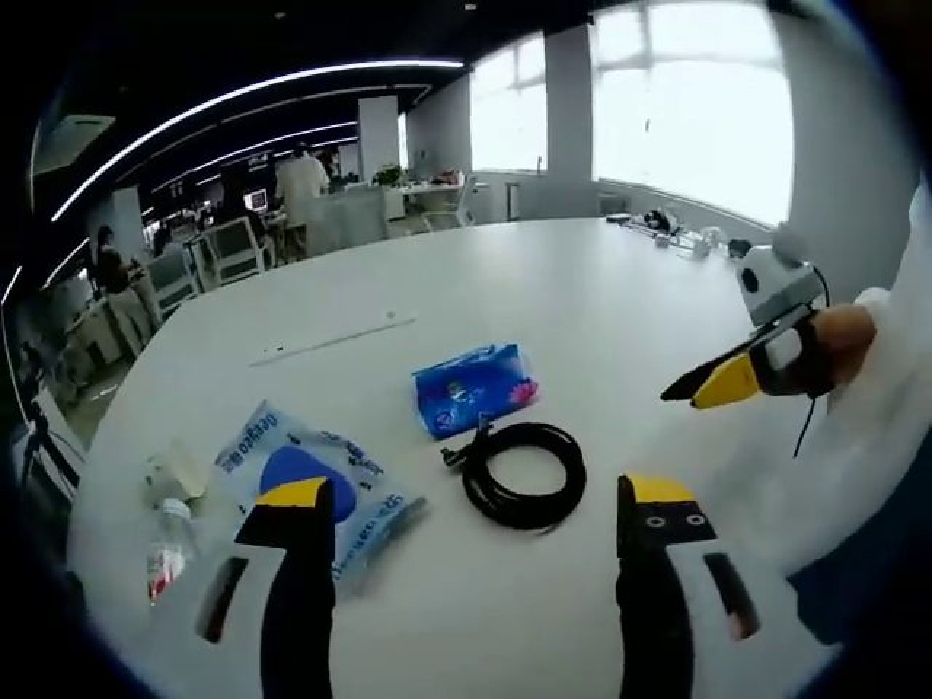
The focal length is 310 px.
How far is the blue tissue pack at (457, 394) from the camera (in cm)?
34.7
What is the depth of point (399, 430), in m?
0.30
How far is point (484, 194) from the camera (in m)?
3.39
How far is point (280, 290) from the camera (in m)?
0.66
